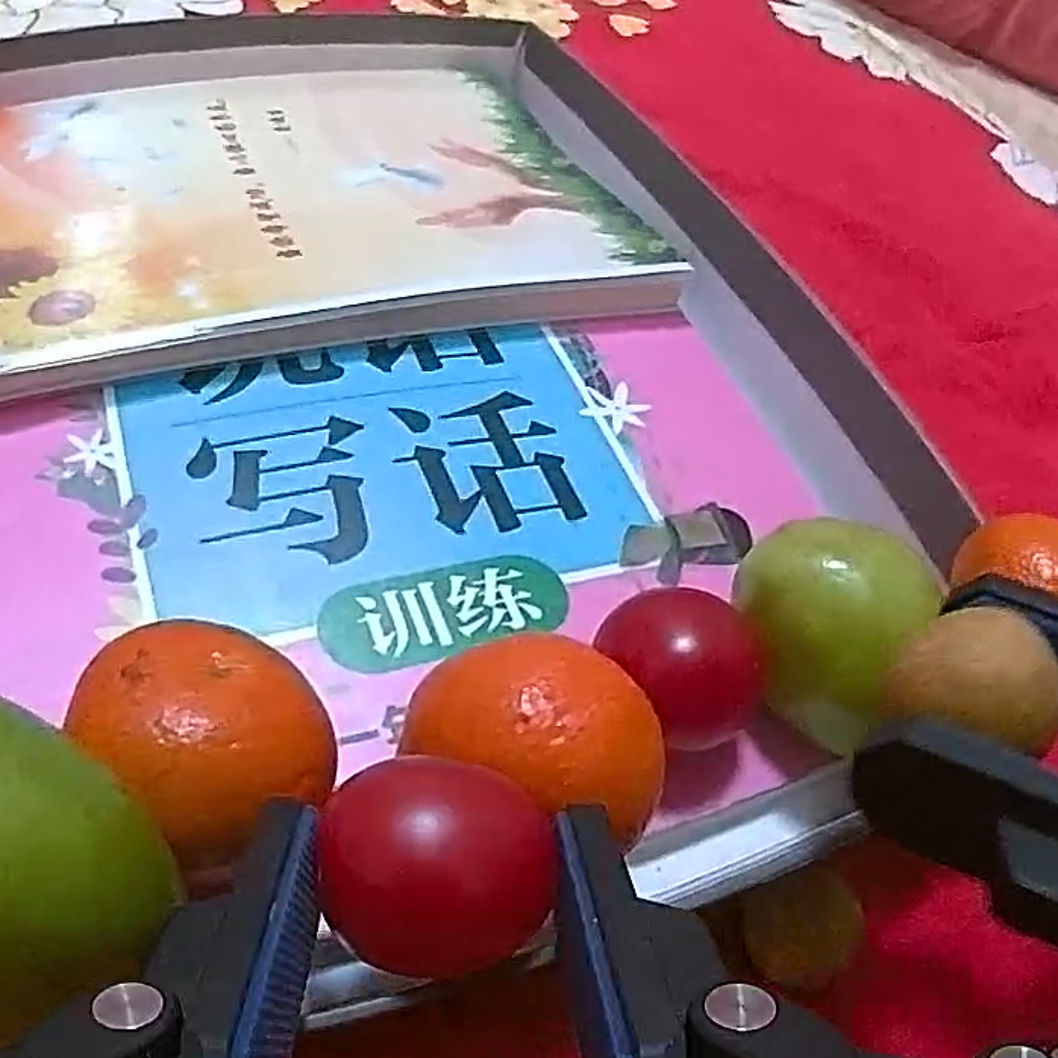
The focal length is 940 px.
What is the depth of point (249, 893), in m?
0.096
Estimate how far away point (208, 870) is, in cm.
12.4
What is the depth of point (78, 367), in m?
0.192
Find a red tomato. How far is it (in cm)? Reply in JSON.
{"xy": [434, 852], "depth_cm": 10.6}
